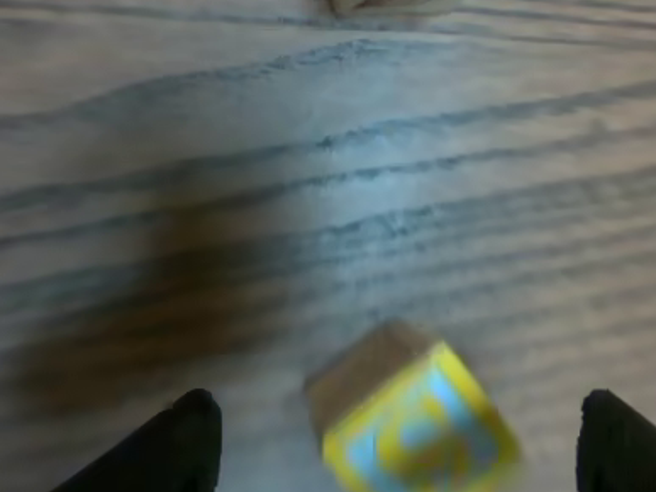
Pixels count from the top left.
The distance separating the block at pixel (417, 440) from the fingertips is 0.8 centimetres.
